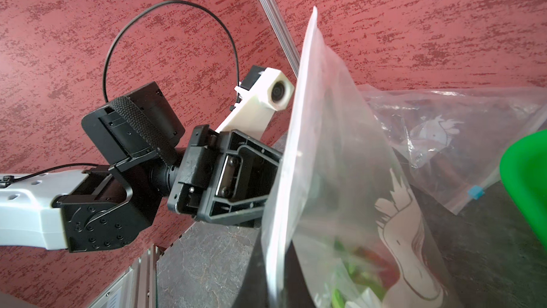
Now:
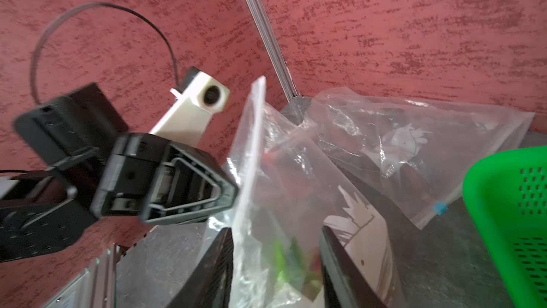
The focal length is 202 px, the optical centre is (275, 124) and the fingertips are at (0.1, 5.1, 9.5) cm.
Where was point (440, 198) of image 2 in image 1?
[476, 183]
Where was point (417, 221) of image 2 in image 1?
[451, 207]
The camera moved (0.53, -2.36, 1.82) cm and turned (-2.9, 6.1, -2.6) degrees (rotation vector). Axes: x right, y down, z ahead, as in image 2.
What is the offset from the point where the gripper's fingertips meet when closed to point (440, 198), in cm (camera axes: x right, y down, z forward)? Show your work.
Match in image 1: (476, 183)
Lens distortion: small
Corrected for the turn = (476, 183) rotated by (2.9, -6.1, 2.6) degrees = (433, 175)
Disparity in y = 175 - 198 = -23 px
Pixels from centre = 175 - 124 = 51 px
Depth = (focal length · move down - pixels from centre · move ahead) / disparity = (202 · (-2.36) - 51 · 1.82) / (-23) = (-476.72 - 92.82) / (-23) = -569.54 / (-23) = 24.8 cm
Right of the camera ≈ 20.3 cm
Down from the camera ≈ 8.6 cm
From the fingertips = (right, down, depth) - fingertips = (20.3, 8.6, 24.8) - (0.1, 5.1, 9.5) = (20.2, 3.5, 15.3) cm
Would the fingertips close on that exact spot? no
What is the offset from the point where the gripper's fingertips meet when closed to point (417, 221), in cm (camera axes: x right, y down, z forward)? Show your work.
Match in image 1: (451, 207)
Lens distortion: small
Corrected for the turn = (451, 207) rotated by (2.9, -6.1, 2.6) degrees = (410, 196)
Disparity in y = 196 - 221 = -25 px
Pixels from centre = 196 - 124 = 72 px
Depth = (focal length · move down - pixels from centre · move ahead) / disparity = (202 · (-2.36) - 72 · 1.82) / (-25) = (-476.72 - 131.04) / (-25) = -607.76 / (-25) = 24.3 cm
Right of the camera ≈ 17.1 cm
Down from the camera ≈ 11.0 cm
From the fingertips = (right, down, depth) - fingertips = (17.1, 11.0, 24.3) - (0.1, 5.1, 9.5) = (17.0, 5.9, 14.8) cm
Would the fingertips close on that exact spot? no
